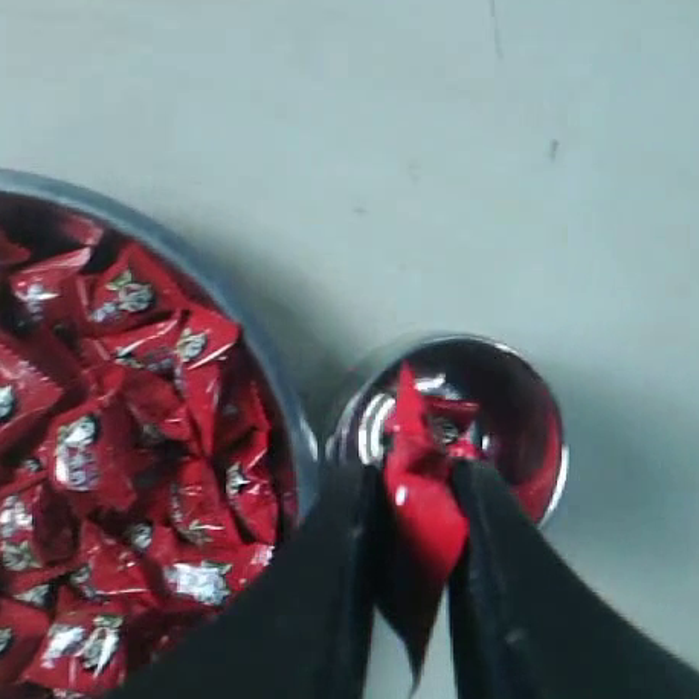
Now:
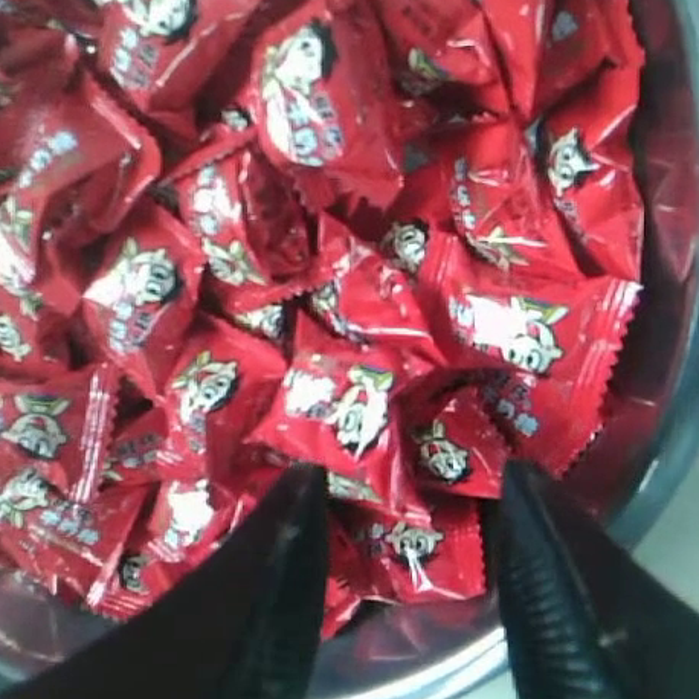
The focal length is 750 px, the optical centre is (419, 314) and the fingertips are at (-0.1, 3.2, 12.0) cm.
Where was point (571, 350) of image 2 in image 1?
[236, 589]
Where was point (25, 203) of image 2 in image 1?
out of view
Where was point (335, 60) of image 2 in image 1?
[100, 433]
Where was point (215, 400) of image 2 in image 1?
out of view
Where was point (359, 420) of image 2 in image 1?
[99, 650]
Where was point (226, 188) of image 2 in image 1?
[23, 507]
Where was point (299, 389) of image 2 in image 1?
[59, 637]
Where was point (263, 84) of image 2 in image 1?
[55, 447]
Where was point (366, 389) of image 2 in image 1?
[105, 629]
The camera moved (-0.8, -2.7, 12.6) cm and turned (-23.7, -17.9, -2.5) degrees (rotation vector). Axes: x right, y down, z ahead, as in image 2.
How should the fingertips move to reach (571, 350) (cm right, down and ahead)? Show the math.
Same point in image 1: (236, 589)
Lens distortion: small
Without the rotation = (236, 589) rotated by (23.7, 17.9, 2.5) degrees = (476, 260)
Disparity in x = 476 - 571 = -95 px
Pixels from centre = 476 - 419 = 57 px
Depth = (focal length × move right - pixels from centre × move ahead) / disparity = (750 × (-0.8) - 57 × 12.6) / (-95) = (-600 - 718.2) / (-95) = -1318.2 / (-95) = 13.9 cm
Right of the camera = (x - centre x) × depth / focal length = (571 - 419) × 13.9 / 750 = 2.8 cm
Down from the camera = (y - centre y) × depth / focal length = (350 - 314) × 13.9 / 750 = 0.7 cm
From the fingertips = (right, down, depth) - fingertips = (2.8, 0.7, 13.9) - (-0.1, 3.2, 12.0) = (2.9, -2.5, 1.9) cm
If I closed now, would that point be between the fingertips? no
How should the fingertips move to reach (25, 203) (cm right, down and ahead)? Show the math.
Same point in image 1: out of view, so can't triangulate
Depth by eye ≈ 14.8 cm
Right of the camera = (x - centre x) × depth / focal length = (25 - 419) × 14.8 / 750 = -7.8 cm
Down from the camera = (y - centre y) × depth / focal length = (203 - 314) × 14.8 / 750 = -2.2 cm
From the fingertips = (right, down, depth) - fingertips = (-7.8, -2.2, 14.8) - (-0.1, 3.2, 12.0) = (-7.7, -5.4, 2.8) cm
If I closed now, would that point be between the fingertips? no
